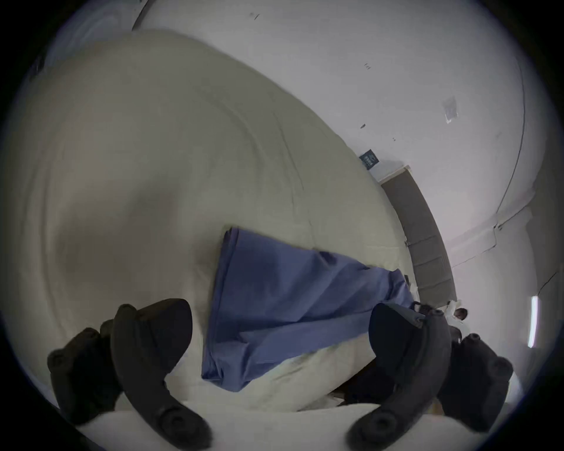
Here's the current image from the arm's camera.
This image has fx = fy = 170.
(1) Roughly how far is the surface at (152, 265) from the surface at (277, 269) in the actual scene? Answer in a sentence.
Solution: The distance from the surface at (152, 265) to the surface at (277, 269) is 12.7 centimetres.
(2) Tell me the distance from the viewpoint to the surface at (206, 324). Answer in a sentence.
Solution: Looking through the camera, the surface at (206, 324) is about 11.8 centimetres away.
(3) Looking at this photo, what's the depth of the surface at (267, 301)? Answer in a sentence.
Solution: The depth of the surface at (267, 301) is 16.2 centimetres.
